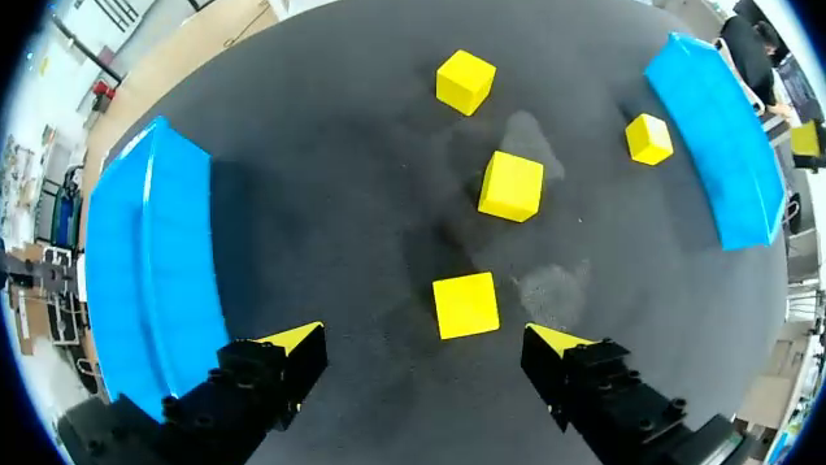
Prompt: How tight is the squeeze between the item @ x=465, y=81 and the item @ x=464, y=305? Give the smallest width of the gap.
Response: 10.6cm.

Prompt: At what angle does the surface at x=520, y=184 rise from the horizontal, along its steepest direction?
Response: 5 degrees.

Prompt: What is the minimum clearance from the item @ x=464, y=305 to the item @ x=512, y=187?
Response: 3.6cm.

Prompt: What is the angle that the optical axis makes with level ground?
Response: 80 degrees.

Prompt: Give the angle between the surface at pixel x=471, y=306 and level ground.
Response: 4 degrees.

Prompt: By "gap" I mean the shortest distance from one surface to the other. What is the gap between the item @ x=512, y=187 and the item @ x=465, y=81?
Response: 4.2cm.

